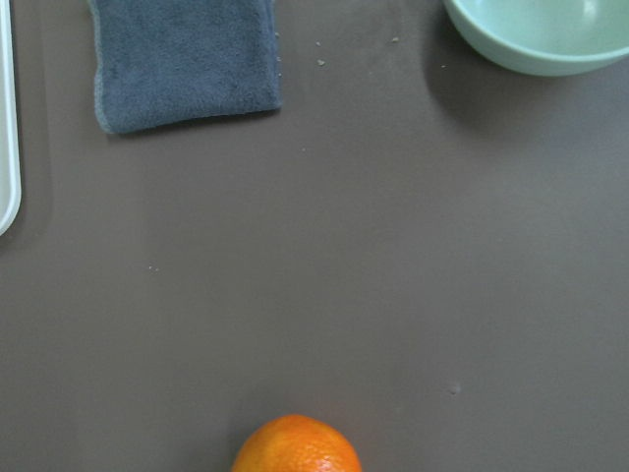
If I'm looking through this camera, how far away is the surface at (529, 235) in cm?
Around 26.8 centimeters.

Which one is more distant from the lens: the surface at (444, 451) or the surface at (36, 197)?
The surface at (36, 197) is farther.

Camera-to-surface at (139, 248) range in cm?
About 30.3 centimeters.

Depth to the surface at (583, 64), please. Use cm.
Roughly 22.4 centimeters.

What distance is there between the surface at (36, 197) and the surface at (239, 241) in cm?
15.2 centimeters

